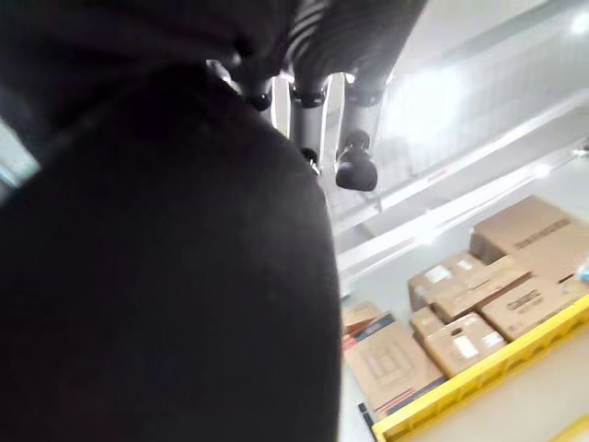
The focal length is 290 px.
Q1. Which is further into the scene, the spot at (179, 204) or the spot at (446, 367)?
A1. the spot at (446, 367)

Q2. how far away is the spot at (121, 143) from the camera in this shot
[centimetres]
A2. 7.9 cm

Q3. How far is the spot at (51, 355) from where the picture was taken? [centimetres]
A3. 8.5 cm

